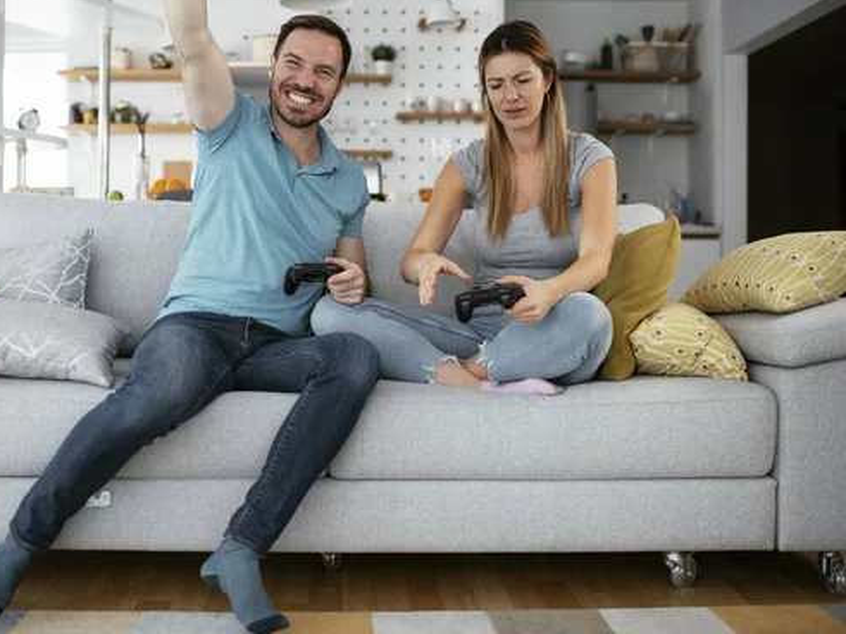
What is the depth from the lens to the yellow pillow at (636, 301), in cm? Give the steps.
Opposite edges: (674, 215), (599, 379)
Real size across the view ≈ 38.4 cm
Apparent size = √((674 - 599)² + (379 - 215)²) = 180 px
Focal length ≈ 940 px
Depth = focal length × real size / apparent size = 940 × 38.4 / 180 = 200.5 cm
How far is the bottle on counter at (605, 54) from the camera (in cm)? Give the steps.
Opposite edges: (606, 38), (606, 70)
Real size across the view ≈ 22.8 cm
Apparent size = 70 - 38 = 32 px
Depth = focal length × real size / apparent size = 940 × 22.8 / 32 = 669.8 cm
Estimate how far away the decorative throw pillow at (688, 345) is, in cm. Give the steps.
Opposite edges: (631, 346), (741, 353)
Real size across the view ≈ 22.9 cm
Apparent size = √((741 - 631)² + (353 - 346)²) = 110 px
Depth = focal length × real size / apparent size = 940 × 22.9 / 110 = 195.7 cm
